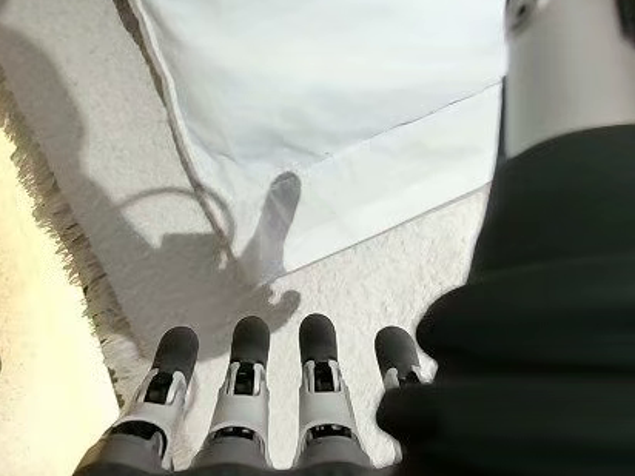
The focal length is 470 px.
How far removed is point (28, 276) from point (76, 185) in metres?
0.286

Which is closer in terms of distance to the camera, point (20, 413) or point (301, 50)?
point (301, 50)

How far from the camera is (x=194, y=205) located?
307 millimetres

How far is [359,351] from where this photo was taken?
296 millimetres

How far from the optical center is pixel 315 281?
0.974 feet

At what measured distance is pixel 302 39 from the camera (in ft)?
0.810

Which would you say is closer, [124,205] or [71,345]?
[124,205]

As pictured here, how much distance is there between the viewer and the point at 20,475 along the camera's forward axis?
49.3 cm

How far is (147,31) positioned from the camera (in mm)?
251

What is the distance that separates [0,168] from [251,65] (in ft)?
1.465

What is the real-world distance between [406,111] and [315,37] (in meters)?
0.062

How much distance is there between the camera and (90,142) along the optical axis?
0.301 metres

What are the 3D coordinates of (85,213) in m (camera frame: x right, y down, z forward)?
(-0.158, -0.018, 0.312)

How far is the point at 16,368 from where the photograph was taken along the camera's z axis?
0.505 metres

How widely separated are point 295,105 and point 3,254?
448 mm

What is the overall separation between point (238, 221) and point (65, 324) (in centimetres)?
37.3

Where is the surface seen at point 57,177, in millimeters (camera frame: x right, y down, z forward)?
(-174, -41, 305)

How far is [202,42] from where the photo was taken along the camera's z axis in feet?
0.813

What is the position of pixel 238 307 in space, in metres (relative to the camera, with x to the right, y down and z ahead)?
(-0.051, 0.044, 0.306)

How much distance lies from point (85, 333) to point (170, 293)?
0.959ft

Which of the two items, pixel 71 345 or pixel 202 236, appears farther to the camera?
pixel 71 345
